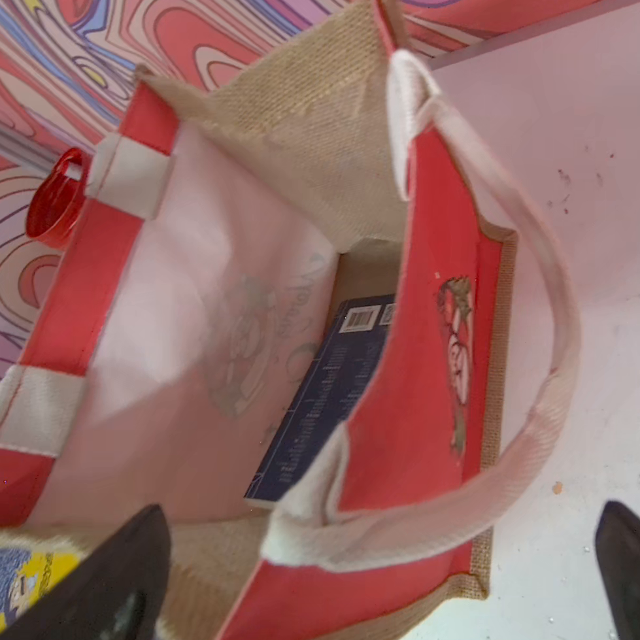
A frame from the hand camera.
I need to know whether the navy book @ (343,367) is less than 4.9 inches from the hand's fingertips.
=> nope
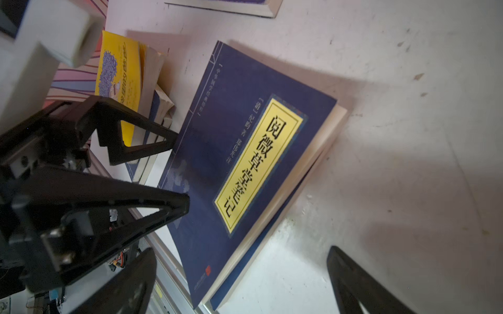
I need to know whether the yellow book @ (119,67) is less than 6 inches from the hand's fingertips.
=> nope
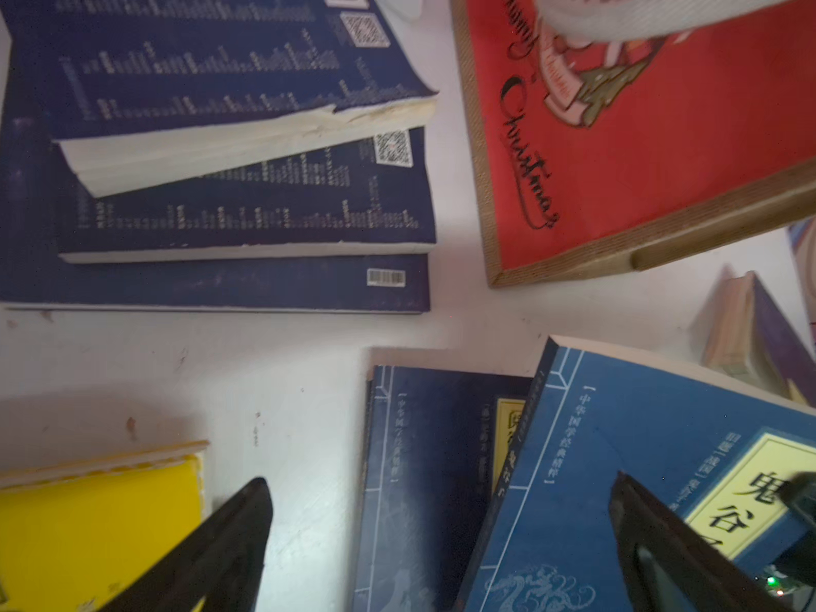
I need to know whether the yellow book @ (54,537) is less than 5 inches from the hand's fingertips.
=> nope
